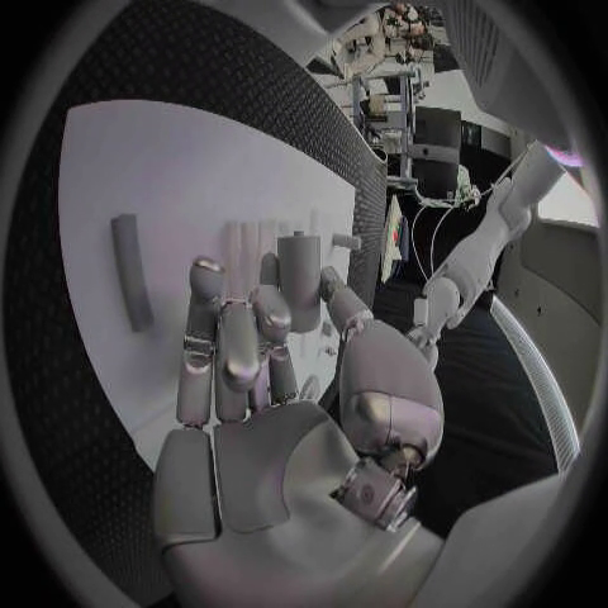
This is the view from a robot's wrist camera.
Question: At what distance from the camera does the point at (418, 189) appear? Round it.
Answer: around 91 centimetres

Question: Tell me the distance between the point at (337, 218) and the point at (381, 129). Round it.
Answer: around 109 centimetres

Question: State how much farther from the camera the point at (381, 129) is than the point at (165, 190). Round it.
Answer: around 74 centimetres

Question: i need the depth for the point at (337, 218)
Round it.
Answer: around 26 centimetres

Question: What's the camera's distance to the point at (259, 243)? Round it.
Answer: around 15 centimetres

